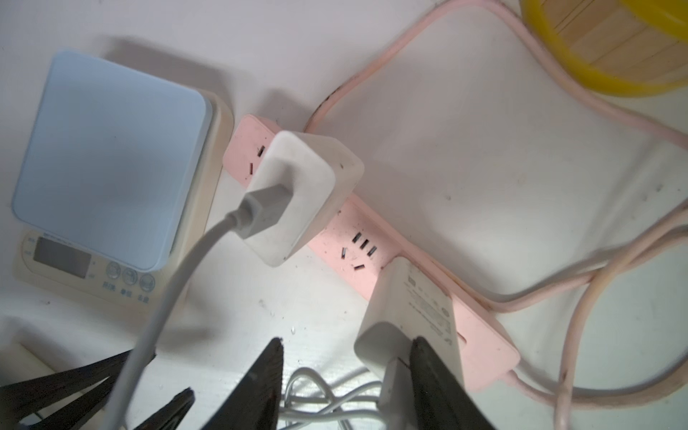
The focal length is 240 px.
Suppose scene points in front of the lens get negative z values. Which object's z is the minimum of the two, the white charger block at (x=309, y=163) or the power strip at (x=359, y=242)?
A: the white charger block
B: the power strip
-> B
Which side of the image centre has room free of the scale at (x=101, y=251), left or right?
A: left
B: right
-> B
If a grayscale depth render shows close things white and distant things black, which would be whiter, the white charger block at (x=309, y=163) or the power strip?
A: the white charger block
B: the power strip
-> A
